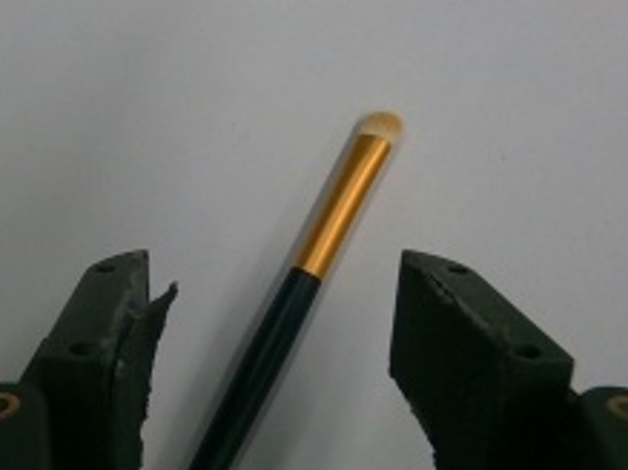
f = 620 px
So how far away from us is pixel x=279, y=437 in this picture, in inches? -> Maybe 5.3 inches.
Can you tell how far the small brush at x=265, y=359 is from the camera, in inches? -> 5.3 inches or so.
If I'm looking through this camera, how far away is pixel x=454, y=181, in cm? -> 15.6 centimeters from the camera.
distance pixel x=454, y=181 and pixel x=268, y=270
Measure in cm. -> About 5.0 centimeters apart.
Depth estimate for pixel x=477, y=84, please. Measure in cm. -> Roughly 16.3 centimeters from the viewpoint.
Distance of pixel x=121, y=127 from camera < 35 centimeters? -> yes
